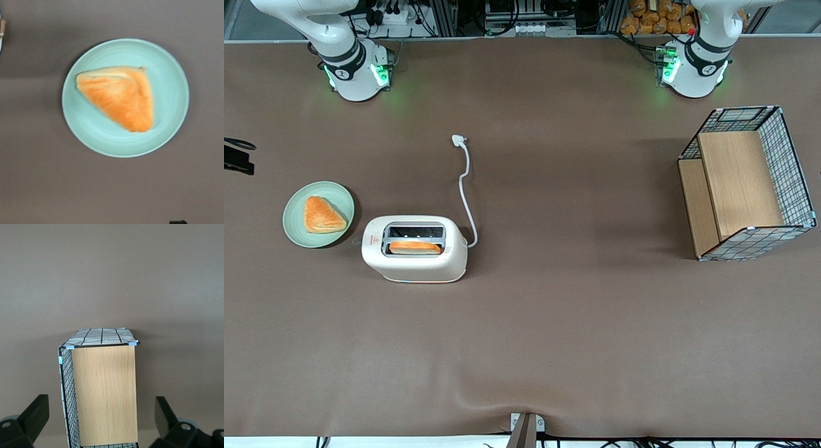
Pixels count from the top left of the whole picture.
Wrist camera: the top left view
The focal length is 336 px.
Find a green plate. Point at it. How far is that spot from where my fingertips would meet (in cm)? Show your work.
Where the fingertips would meet: at (74, 219), depth ≈ 15.5 cm
Green plate: at (168, 70), depth ≈ 52.7 cm
Ahead = object depth − fingertip depth = 52.7 − 15.5 = 37.2 cm
Right of the fingertips ≈ 12.6 cm
Down from the fingertips ≈ -10.7 cm
Straight-line distance = √(ahead² + right² + down²) = √(37.2² + 12.6² + (-10.7)²) = 40.7 cm
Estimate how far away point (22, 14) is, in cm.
51.2
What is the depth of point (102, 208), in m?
0.63
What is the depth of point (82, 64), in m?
0.53
